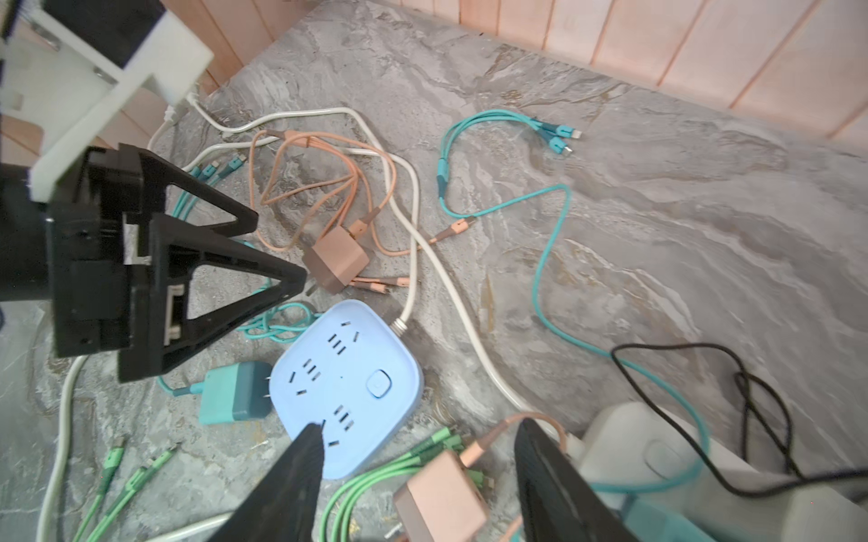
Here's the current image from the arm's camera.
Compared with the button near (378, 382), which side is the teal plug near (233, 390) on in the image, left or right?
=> Left
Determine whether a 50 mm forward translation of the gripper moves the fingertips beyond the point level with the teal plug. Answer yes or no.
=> No
